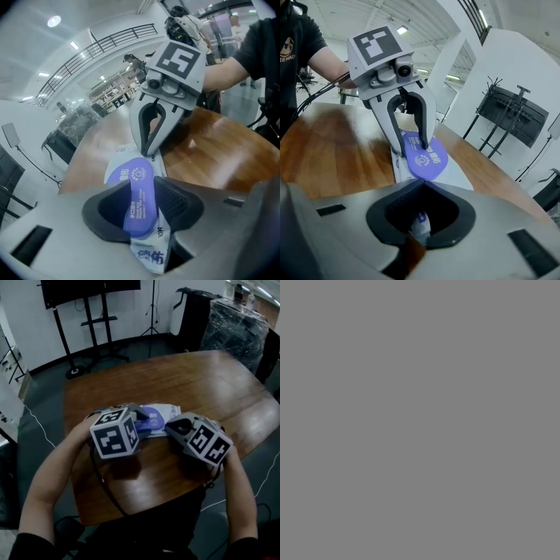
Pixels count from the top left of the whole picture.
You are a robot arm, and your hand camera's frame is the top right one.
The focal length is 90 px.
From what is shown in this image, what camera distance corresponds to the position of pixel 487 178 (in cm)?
21.7

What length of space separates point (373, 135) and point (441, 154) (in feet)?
0.507

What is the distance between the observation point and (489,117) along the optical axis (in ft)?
4.508

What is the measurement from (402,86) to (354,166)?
0.143m

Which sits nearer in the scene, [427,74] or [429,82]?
[429,82]

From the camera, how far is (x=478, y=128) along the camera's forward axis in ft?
5.732

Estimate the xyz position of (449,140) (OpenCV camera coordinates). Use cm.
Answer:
(12.2, 0.2, 35.4)

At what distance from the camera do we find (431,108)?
143mm

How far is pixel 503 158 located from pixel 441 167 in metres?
2.151

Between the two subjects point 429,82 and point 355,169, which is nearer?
point 355,169

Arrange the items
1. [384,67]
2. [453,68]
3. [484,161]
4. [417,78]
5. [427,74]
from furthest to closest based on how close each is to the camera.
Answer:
[427,74]
[453,68]
[484,161]
[417,78]
[384,67]

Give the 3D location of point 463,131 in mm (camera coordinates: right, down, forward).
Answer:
(1074, -192, 2064)

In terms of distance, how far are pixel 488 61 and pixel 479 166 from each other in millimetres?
2693

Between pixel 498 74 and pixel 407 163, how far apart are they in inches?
101.38

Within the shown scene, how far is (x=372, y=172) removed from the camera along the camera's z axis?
12.5 cm

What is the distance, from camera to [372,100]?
11.7 cm

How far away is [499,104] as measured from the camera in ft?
3.958

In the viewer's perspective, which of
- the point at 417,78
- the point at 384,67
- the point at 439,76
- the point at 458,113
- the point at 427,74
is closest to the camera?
the point at 384,67

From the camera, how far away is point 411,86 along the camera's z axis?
13.3cm

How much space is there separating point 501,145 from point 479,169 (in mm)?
1916

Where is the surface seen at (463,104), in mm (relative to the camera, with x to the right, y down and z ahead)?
(1091, -869, 2014)

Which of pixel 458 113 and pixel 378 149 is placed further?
pixel 458 113

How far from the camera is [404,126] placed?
31.9 centimetres
